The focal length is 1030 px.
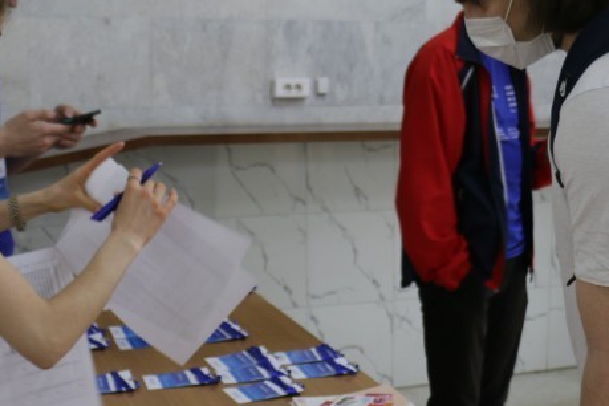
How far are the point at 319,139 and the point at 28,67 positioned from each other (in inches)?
47.8

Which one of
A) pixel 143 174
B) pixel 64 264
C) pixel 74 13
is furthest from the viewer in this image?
pixel 74 13

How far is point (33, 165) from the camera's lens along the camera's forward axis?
3696 millimetres

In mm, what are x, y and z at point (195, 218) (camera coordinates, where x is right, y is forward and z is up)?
(-197, 1865, -28)

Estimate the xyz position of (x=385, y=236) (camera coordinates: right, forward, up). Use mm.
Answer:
(377, 4791, -158)

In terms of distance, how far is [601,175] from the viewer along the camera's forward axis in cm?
115

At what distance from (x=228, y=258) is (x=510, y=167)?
1.47m

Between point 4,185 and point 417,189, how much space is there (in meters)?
1.16

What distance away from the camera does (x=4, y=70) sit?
13.7ft

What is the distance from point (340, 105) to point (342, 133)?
42 centimetres

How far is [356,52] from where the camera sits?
467 cm

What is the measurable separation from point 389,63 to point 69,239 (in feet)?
9.93

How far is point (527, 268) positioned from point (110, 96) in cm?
200

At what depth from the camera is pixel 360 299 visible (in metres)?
4.78

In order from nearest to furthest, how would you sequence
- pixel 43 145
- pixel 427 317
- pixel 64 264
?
pixel 64 264 → pixel 43 145 → pixel 427 317

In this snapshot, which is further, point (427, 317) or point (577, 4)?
point (427, 317)

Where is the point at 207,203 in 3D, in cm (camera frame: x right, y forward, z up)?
(-42, 450, 0)

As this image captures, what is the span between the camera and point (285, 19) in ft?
14.9

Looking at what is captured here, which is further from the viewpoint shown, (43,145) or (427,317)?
(427,317)

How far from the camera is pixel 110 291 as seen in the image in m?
1.49

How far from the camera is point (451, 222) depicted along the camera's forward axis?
2996 millimetres

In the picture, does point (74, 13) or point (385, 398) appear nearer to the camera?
point (385, 398)

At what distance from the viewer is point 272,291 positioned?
4612 mm
